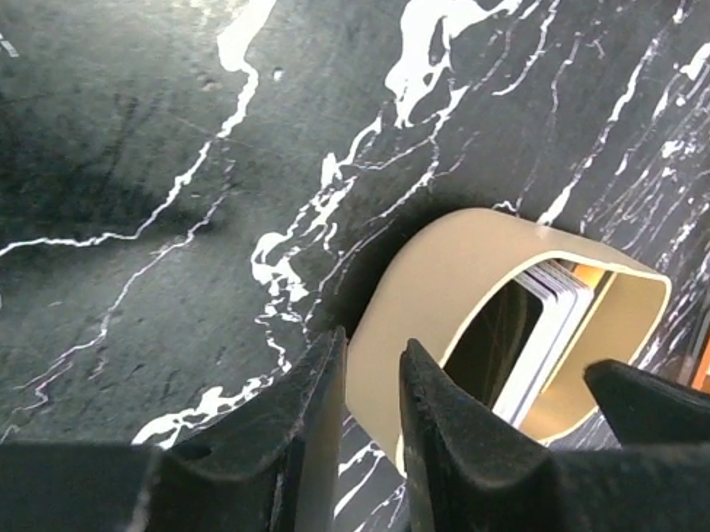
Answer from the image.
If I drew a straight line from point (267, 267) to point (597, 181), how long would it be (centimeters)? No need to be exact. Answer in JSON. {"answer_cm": 18}
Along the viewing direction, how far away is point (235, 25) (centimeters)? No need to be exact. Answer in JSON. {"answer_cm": 13}
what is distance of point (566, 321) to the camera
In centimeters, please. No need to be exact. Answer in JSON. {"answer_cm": 18}
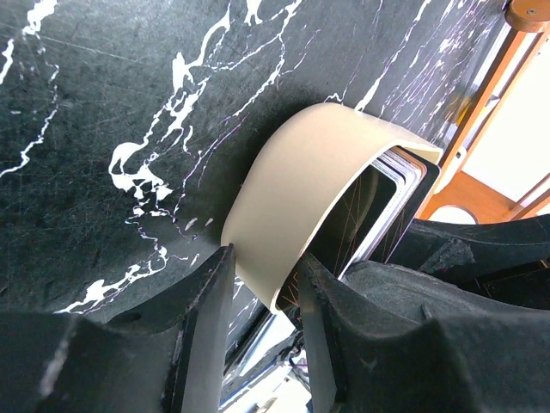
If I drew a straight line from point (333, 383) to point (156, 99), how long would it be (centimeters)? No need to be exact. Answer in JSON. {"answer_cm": 8}
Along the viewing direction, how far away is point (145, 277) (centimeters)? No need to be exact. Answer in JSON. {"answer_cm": 14}
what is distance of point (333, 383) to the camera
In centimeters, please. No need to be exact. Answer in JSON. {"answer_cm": 7}
